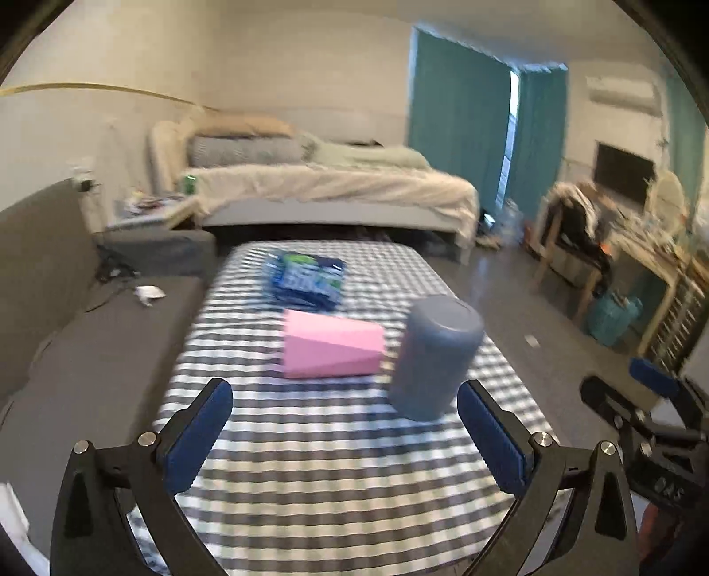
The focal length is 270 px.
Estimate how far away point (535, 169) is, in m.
2.590
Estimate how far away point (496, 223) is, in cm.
268.5
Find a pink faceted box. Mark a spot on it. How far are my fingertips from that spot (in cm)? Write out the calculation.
Where the fingertips would meet: at (344, 374), depth ≈ 13.1 cm
Pink faceted box: at (321, 347), depth ≈ 24.2 cm
Ahead = object depth - fingertip depth = 24.2 - 13.1 = 11.1 cm
Right of the fingertips ≈ -2.0 cm
Down from the fingertips ≈ 0.4 cm
Total distance = sqrt(ahead^2 + right^2 + down^2) = sqrt(11.1^2 + (-2.0)^2 + 0.4^2) = 11.3 cm
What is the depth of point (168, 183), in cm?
132.1
